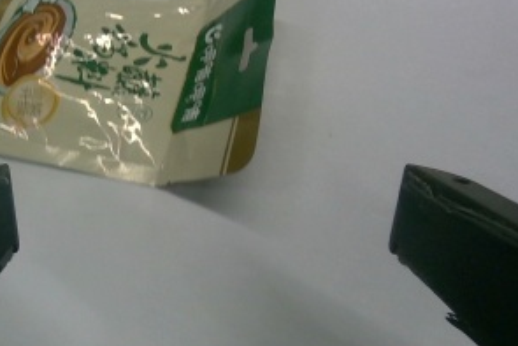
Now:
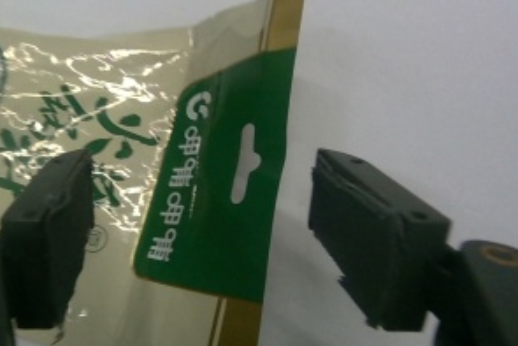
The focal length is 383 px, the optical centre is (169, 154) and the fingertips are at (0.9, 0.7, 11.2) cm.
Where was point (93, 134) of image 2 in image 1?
[139, 54]
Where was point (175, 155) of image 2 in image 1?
[197, 63]
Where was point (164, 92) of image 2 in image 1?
[188, 30]
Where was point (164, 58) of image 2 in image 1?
[187, 11]
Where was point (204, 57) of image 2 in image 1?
[216, 6]
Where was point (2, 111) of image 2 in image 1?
[74, 39]
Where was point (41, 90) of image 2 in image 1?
[101, 27]
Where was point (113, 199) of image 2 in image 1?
[155, 92]
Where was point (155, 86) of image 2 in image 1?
[182, 27]
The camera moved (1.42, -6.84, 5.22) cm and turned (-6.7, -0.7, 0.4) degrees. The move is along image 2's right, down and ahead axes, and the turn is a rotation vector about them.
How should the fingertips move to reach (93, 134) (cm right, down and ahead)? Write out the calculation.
Same point in image 1: (139, 54)
Lens distortion: small
With the camera's turn undone = (139, 54) rotated by (6.7, 0.7, -0.4) degrees = (142, 5)
Shift in y = 5 - 134 = -129 px
Pixels from centre = 5 - 154 = -149 px
Depth = (focal length × move down - pixels from centre × move ahead) / shift = (383 × (-6.84) - (-149) × 5.22) / (-129) = (-2619.72 - (-777.78)) / (-129) = -1841.94 / (-129) = 14.3 cm
Right of the camera = (x - centre x) × depth / focal length = (93 - 169) × 14.3 / 383 = -2.8 cm
Down from the camera = (y - centre y) × depth / focal length = (134 - 154) × 14.3 / 383 = -0.7 cm
From the fingertips = (right, down, depth) - fingertips = (-2.8, -0.7, 14.3) - (0.9, 0.7, 11.2) = (-3.7, -1.4, 3.1) cm
Would the fingertips close on that exact spot? no
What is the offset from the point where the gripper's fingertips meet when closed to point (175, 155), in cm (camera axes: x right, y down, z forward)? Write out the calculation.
Same point in image 1: (197, 63)
Lens distortion: small
With the camera's turn undone = (197, 63) rotated by (6.7, 0.7, -0.4) degrees = (202, 14)
Shift in y = 14 - 155 = -141 px
Pixels from centre = 14 - 154 = -140 px
Depth = (focal length × move down - pixels from centre × move ahead) / shift = (383 × (-6.84) - (-140) × 5.22) / (-141) = (-2619.72 - (-730.8)) / (-141) = -1888.92 / (-141) = 13.4 cm
Right of the camera = (x - centre x) × depth / focal length = (175 - 169) × 13.4 / 383 = 0.2 cm
Down from the camera = (y - centre y) × depth / focal length = (155 - 154) × 13.4 / 383 = 0.0 cm
From the fingertips = (right, down, depth) - fingertips = (0.2, 0.0, 13.4) - (0.9, 0.7, 11.2) = (-0.7, -0.7, 2.2) cm
Would the fingertips close on that exact spot? no
